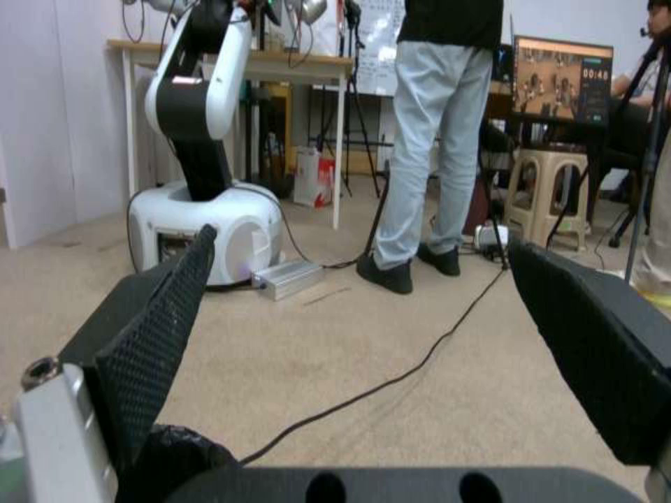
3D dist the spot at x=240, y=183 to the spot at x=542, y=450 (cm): 120
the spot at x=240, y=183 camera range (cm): 142
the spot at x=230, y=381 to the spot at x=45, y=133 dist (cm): 142
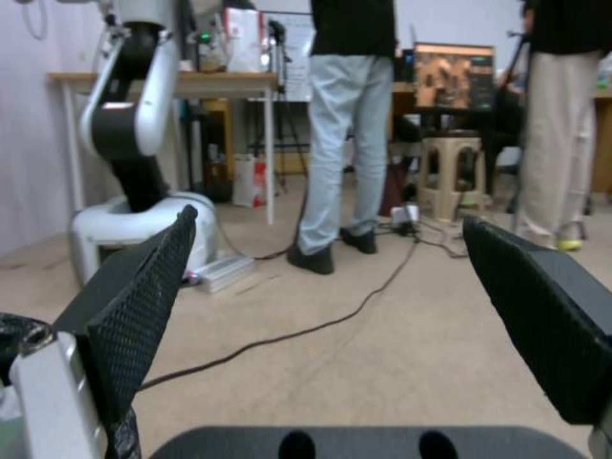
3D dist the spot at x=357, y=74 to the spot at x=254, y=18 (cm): 91
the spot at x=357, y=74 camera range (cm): 126
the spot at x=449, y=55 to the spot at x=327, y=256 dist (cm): 143
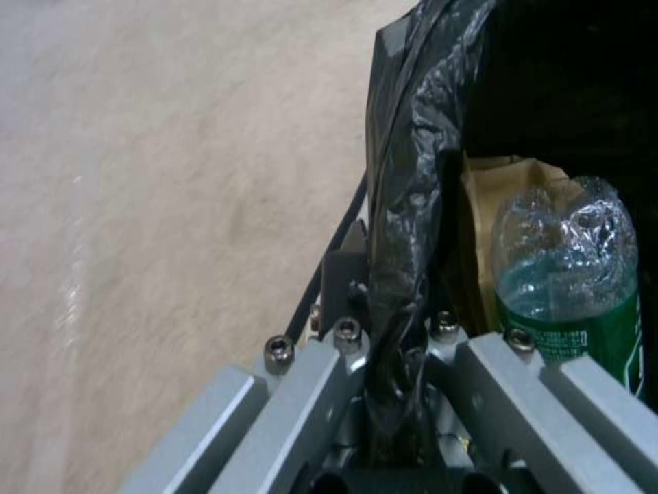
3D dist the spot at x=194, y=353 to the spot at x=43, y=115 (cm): 55
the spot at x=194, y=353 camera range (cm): 43
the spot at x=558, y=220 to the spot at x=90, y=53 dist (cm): 91
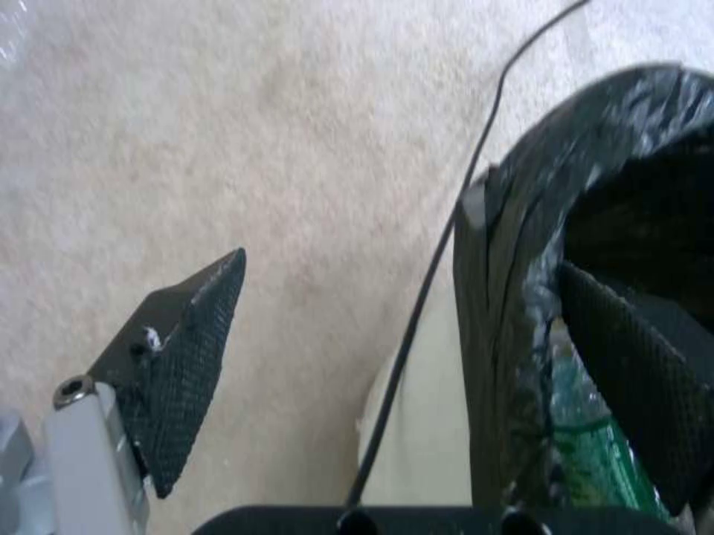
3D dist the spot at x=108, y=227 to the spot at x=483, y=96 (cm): 45
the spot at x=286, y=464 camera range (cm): 31
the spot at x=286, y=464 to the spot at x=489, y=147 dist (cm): 37
